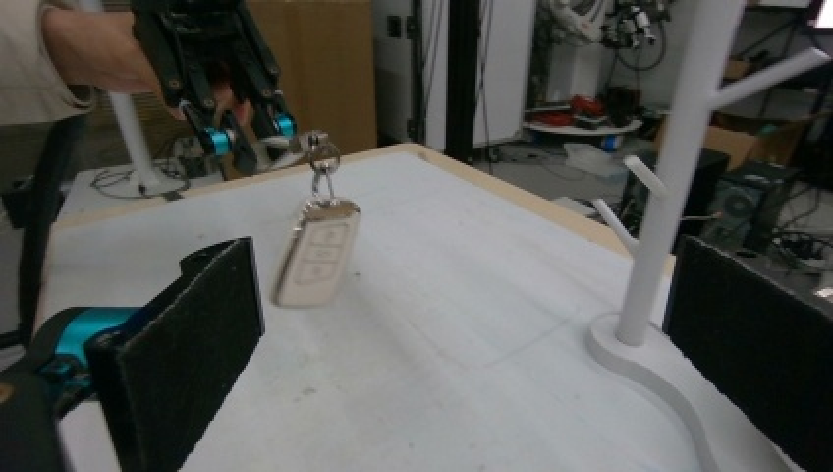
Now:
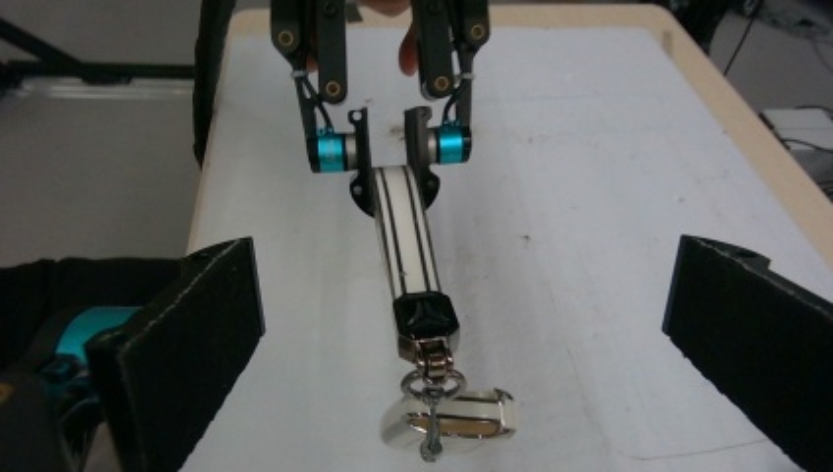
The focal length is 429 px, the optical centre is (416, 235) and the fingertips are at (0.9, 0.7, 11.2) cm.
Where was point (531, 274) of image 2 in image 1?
[368, 292]
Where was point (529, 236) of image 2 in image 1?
[359, 273]
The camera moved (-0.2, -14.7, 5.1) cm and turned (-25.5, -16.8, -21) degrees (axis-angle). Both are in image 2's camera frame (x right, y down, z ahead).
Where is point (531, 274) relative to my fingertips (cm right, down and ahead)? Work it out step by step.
Match in image 1: (368, 292)
Lens distortion: small
Without the rotation = (368, 292) rotated by (25.5, 16.8, 21) degrees = (513, 101)
Disparity in y = 101 - 274 = -173 px
Pixels from centre = 101 - 235 = -134 px
Depth = (focal length × move down - pixels from centre × move ahead) / disparity = (429 × (-14.7) - (-134) × 5.1) / (-173) = (-6306.3 - (-683.4)) / (-173) = -5622.9 / (-173) = 32.5 cm
Right of the camera = (x - centre x) × depth / focal length = (531 - 416) × 32.5 / 429 = 8.7 cm
Down from the camera = (y - centre y) × depth / focal length = (274 - 235) × 32.5 / 429 = 3.0 cm
Offset = (right, down, depth) - fingertips = (8.7, 3.0, 32.5) - (0.9, 0.7, 11.2) = (7.8, 2.3, 21.3) cm
Between the fingers? no
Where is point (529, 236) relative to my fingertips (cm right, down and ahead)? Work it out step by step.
Match in image 1: (359, 273)
Lens distortion: small
Without the rotation = (359, 273) rotated by (25.5, 16.8, 21) degrees = (512, 77)
Disparity in y = 77 - 236 = -159 px
Pixels from centre = 77 - 235 = -158 px
Depth = (focal length × move down - pixels from centre × move ahead) / disparity = (429 × (-14.7) - (-158) × 5.1) / (-159) = (-6306.3 - (-805.8)) / (-159) = -5500.5 / (-159) = 34.6 cm
Right of the camera = (x - centre x) × depth / focal length = (529 - 416) × 34.6 / 429 = 9.1 cm
Down from the camera = (y - centre y) × depth / focal length = (236 - 235) × 34.6 / 429 = 0.1 cm
Offset = (right, down, depth) - fingertips = (9.1, 0.1, 34.6) - (0.9, 0.7, 11.2) = (8.2, -0.6, 23.4) cm
Between the fingers? no
